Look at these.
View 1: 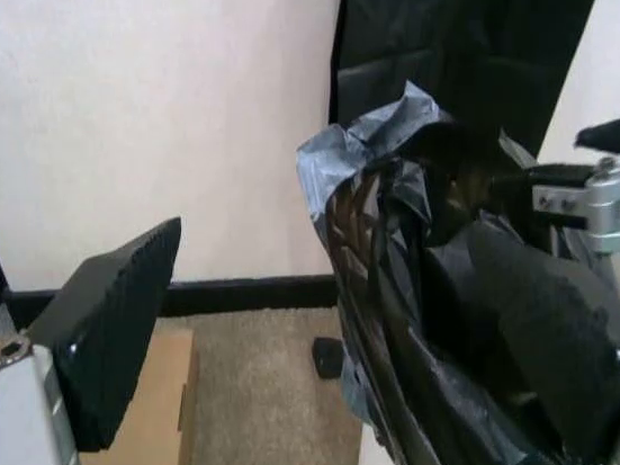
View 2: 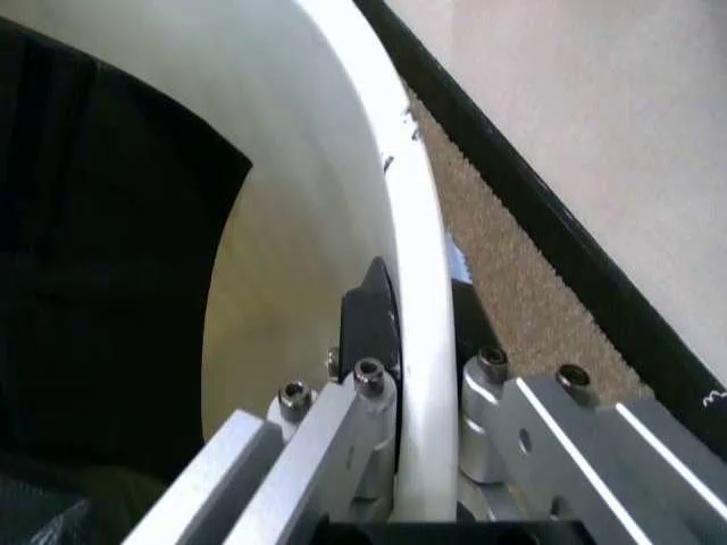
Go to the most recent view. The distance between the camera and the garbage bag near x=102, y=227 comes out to 201 mm.
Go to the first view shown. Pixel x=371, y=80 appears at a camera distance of 429 mm.
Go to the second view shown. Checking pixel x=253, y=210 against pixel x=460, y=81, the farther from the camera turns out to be pixel x=460, y=81.
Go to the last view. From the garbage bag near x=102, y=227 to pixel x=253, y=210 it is 83 mm.
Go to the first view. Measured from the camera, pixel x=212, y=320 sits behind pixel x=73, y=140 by 146 mm.
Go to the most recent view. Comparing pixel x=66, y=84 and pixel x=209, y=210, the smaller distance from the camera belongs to pixel x=66, y=84.
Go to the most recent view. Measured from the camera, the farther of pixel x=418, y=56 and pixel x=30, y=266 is pixel x=418, y=56.
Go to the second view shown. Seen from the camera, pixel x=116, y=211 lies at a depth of 202 mm.
